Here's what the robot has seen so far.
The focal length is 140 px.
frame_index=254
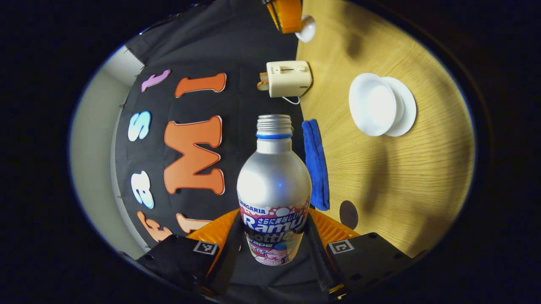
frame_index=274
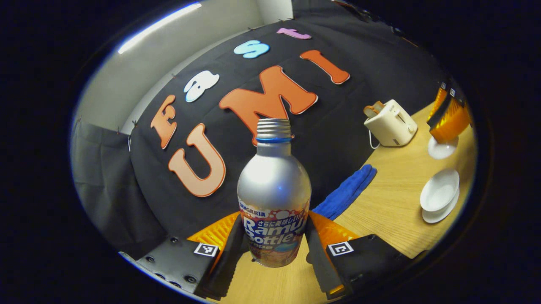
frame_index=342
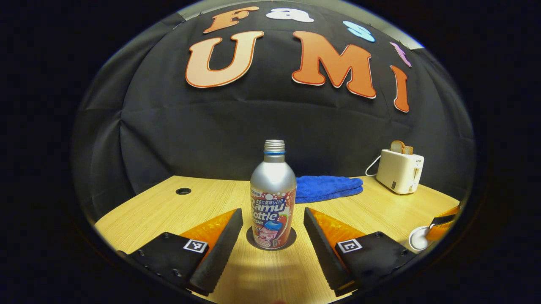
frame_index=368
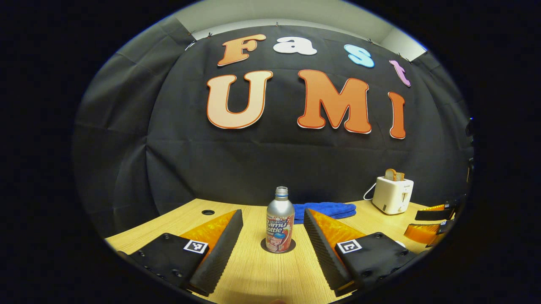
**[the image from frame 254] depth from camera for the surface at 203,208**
45.5 cm

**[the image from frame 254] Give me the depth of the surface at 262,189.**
8.3 cm

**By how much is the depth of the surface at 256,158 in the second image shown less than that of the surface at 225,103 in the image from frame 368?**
38.6 cm

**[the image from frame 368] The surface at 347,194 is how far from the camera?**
53.6 cm

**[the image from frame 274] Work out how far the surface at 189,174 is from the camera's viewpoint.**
49.8 cm

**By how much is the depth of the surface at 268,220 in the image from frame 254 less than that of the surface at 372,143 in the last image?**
41.1 cm

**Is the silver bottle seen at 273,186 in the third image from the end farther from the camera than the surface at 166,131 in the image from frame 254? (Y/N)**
N

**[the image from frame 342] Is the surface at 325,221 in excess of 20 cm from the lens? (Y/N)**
N

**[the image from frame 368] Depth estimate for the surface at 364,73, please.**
45.5 cm

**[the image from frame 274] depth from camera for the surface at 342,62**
44.8 cm

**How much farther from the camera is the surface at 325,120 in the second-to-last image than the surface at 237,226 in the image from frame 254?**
34.8 cm

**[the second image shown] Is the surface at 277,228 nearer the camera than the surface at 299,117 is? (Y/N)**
Y

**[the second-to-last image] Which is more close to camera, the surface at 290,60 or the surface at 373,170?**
The surface at 290,60

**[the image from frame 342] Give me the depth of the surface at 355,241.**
6.1 cm

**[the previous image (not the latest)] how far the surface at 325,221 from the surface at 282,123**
39.1 cm

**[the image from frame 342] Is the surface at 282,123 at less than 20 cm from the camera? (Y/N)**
N

